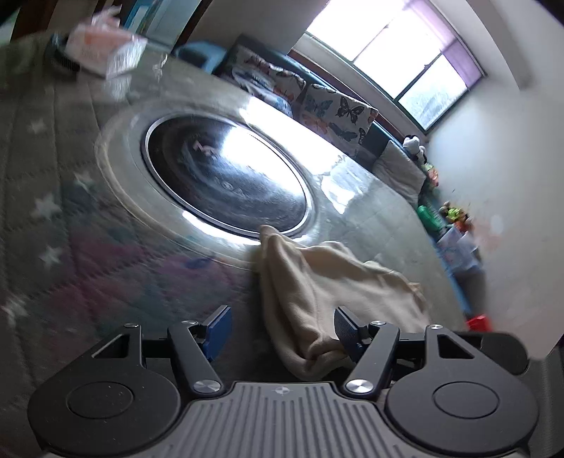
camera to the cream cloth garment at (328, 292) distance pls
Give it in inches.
The depth is 9.3 in.
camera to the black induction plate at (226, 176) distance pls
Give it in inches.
The depth is 11.3 in.
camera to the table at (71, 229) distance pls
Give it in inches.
The depth is 5.4 in.
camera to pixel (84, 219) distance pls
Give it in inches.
The depth is 5.8 in.
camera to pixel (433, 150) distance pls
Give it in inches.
The depth is 105.1 in.
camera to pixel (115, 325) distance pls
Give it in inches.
The depth is 5.0 in.
